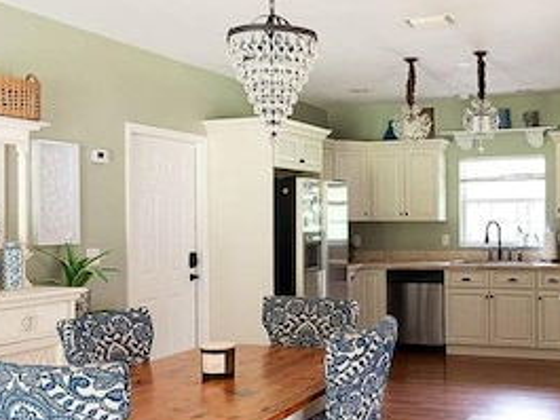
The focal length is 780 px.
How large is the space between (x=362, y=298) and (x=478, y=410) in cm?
287

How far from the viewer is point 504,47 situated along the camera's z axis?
18.5 ft

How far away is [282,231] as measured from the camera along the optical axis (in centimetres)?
654

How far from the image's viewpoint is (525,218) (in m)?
8.01

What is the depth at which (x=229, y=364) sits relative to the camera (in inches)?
113

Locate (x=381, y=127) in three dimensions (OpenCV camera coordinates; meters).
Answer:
(1.12, -0.89, 8.59)

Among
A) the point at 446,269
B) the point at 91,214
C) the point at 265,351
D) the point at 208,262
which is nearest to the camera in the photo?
the point at 265,351

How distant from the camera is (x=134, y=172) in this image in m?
5.71

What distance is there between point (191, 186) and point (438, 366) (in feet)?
9.11

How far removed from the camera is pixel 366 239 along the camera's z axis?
868 cm

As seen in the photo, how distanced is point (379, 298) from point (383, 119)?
78.5 inches

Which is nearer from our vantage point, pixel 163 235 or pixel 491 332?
pixel 163 235

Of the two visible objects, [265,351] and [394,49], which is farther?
[394,49]

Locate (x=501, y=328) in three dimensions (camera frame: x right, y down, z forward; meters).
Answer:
(2.15, 1.15, 7.36)

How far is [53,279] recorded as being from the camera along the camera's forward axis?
197 inches

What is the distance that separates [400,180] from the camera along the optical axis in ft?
27.1

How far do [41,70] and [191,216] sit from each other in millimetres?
1771

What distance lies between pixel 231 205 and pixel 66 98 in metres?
1.65

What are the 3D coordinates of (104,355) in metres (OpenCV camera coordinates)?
(-0.69, 0.59, 3.20)

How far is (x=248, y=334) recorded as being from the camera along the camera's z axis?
6176 mm

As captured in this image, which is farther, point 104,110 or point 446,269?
point 446,269

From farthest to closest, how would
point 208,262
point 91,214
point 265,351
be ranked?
point 208,262 > point 91,214 > point 265,351

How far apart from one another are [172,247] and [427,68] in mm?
2496
